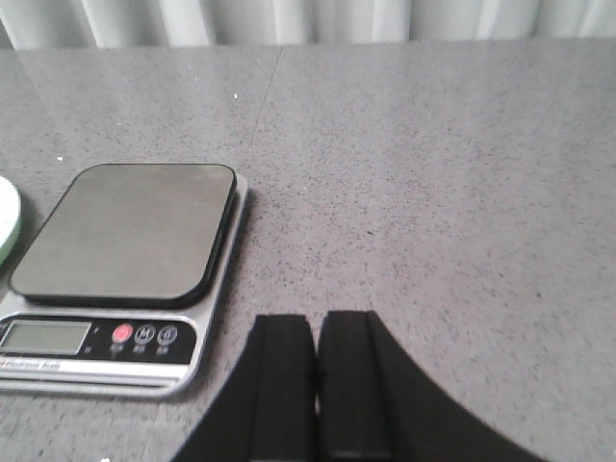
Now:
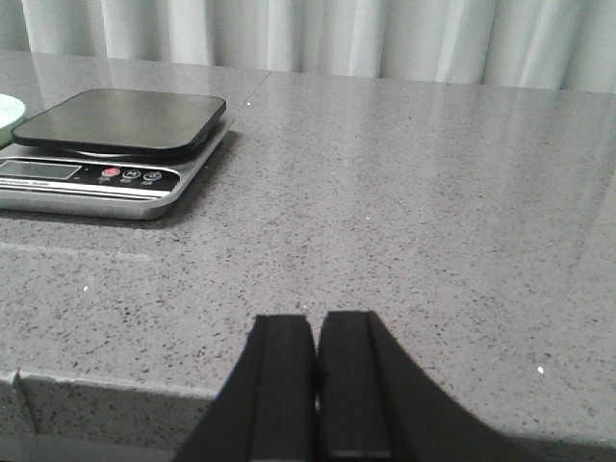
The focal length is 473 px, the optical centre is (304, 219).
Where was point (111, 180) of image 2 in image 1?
[124, 349]
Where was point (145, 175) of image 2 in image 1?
[160, 335]
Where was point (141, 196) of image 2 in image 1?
[157, 380]
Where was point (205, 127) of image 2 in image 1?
[218, 235]
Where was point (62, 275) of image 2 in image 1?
out of view
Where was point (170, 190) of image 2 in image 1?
[188, 362]
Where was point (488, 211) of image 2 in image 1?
[548, 327]
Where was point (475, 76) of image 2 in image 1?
[526, 26]
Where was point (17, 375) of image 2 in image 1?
out of view
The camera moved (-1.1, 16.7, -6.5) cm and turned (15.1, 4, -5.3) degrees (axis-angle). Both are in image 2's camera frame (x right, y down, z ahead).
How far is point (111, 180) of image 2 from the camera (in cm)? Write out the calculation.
In image 1: (124, 349)
Lens distortion: small
Corrected for the turn = (124, 349) rotated by (-15.1, -4, 5.3) degrees = (42, 482)
Shift in y = 482 - 180 = 302 px
Pixels from centre = 482 - 219 = 263 px
Depth = (focal length * move down - pixels from centre * move ahead) / shift = (473 * 16.7 - 263 * (-6.5)) / 302 = (7899.1 - (-1709.5)) / 302 = 9608.6 / 302 = 31.8 cm
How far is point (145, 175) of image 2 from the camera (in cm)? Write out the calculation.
In image 1: (160, 335)
Lens distortion: small
Corrected for the turn = (160, 335) rotated by (-15.1, -4, 5.3) degrees = (87, 467)
Shift in y = 467 - 175 = 292 px
Pixels from centre = 467 - 219 = 248 px
Depth = (focal length * move down - pixels from centre * move ahead) / shift = (473 * 16.7 - 248 * (-6.5)) / 292 = (7899.1 - (-1612)) / 292 = 9511.1 / 292 = 32.6 cm
